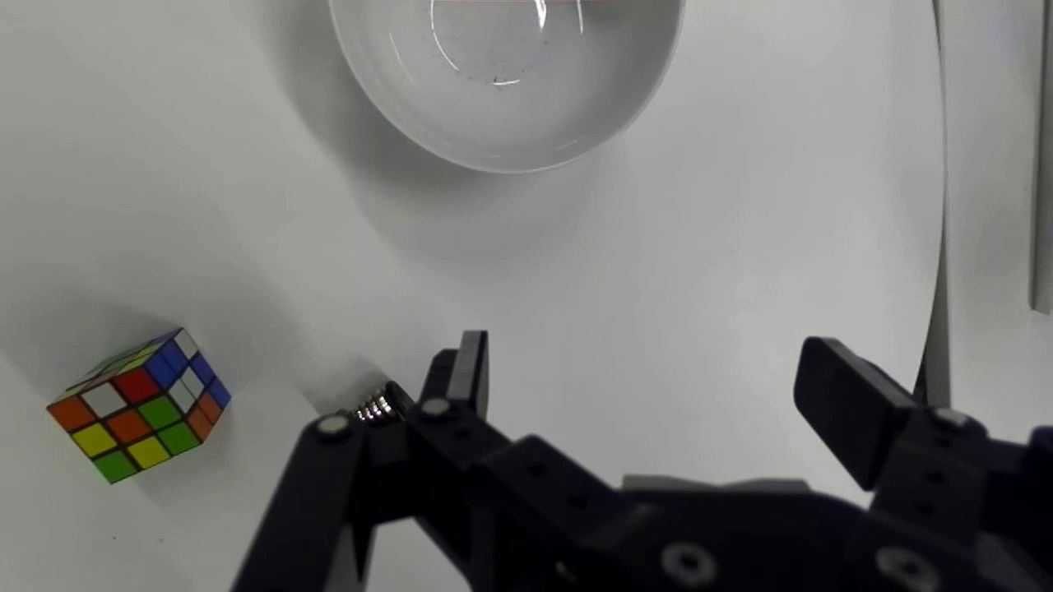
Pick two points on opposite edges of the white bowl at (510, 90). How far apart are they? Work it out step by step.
Physical size ≈ 13.4 cm
Opposite edges: (360, 87), (657, 87)
Apparent size = 657 − 360 = 297 px
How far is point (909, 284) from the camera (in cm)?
41.8
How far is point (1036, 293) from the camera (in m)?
0.441
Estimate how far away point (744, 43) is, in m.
0.343
